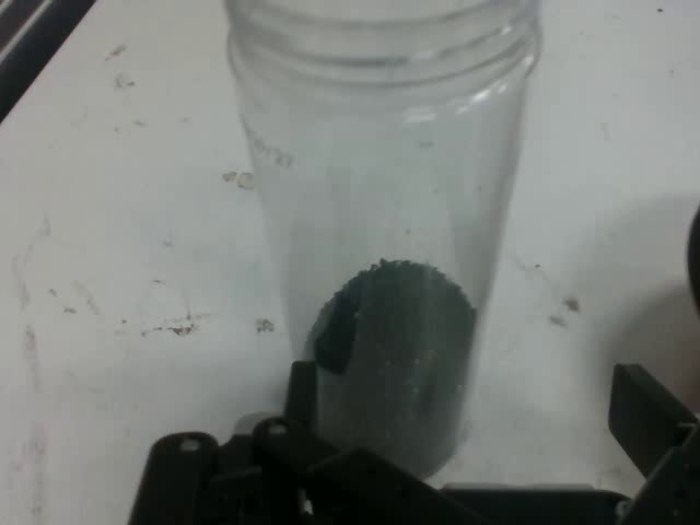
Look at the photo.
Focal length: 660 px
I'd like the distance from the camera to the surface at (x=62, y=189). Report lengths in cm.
About 34.6cm from the camera.
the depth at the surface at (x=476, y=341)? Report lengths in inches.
I'd estimate 10.7in.
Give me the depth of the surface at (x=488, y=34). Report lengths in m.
About 0.415m from the camera.
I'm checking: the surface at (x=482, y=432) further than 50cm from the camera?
no
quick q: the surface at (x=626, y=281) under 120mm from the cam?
no
